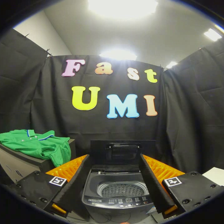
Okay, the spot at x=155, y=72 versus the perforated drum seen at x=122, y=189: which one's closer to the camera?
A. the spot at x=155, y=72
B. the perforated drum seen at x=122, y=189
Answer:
B
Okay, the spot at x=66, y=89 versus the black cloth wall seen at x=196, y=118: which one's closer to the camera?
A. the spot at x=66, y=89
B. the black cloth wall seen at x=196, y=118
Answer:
B
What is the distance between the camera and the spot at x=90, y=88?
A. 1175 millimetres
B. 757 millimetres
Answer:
A
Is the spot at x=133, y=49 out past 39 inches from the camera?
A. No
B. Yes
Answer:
B
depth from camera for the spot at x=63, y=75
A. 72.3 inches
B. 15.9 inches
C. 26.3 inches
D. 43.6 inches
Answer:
D
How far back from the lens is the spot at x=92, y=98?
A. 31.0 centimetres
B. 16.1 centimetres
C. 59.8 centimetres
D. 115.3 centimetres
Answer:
D
